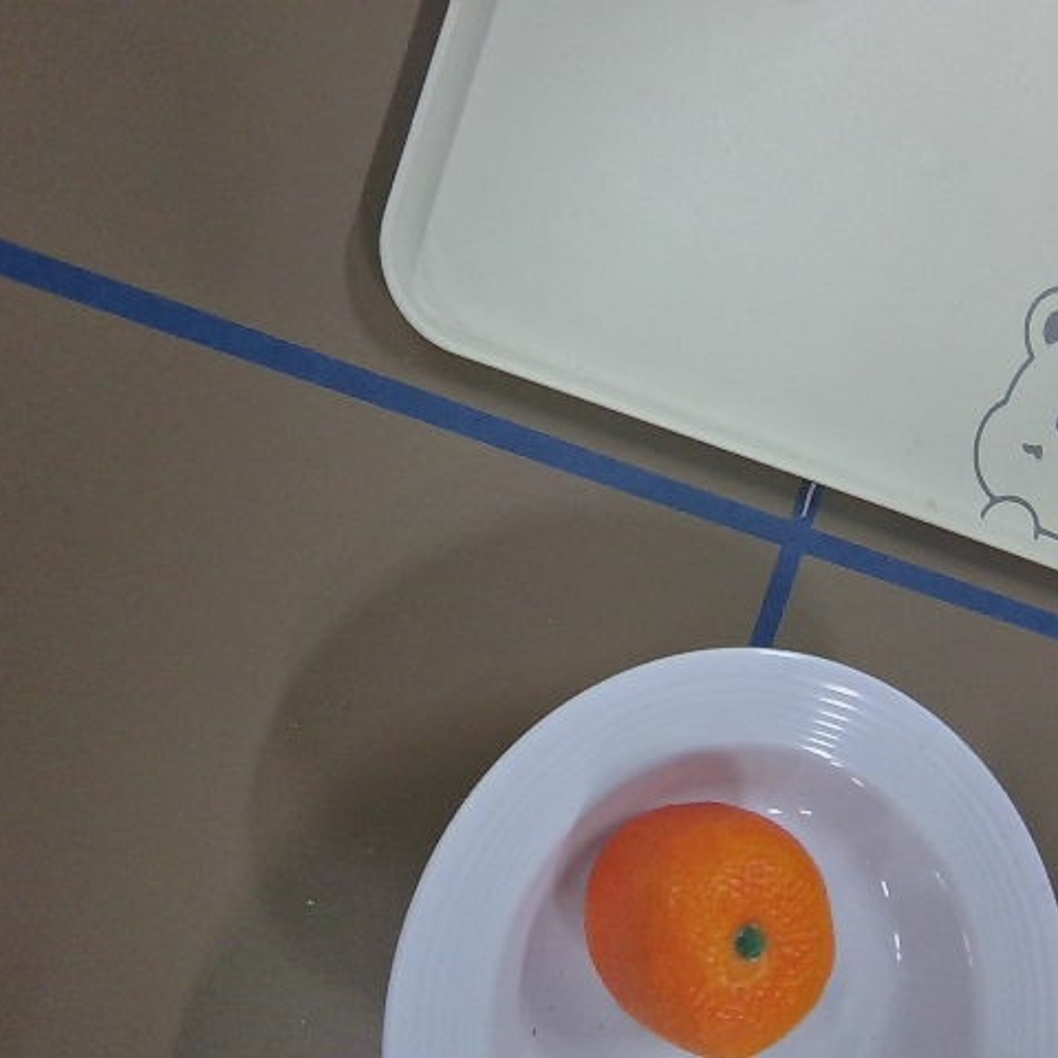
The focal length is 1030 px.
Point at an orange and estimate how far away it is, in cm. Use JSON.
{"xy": [710, 931], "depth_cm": 28.0}
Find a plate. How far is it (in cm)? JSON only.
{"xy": [951, 937], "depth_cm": 33.0}
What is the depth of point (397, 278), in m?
0.327
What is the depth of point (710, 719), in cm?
28.5
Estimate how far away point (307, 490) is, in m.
0.338
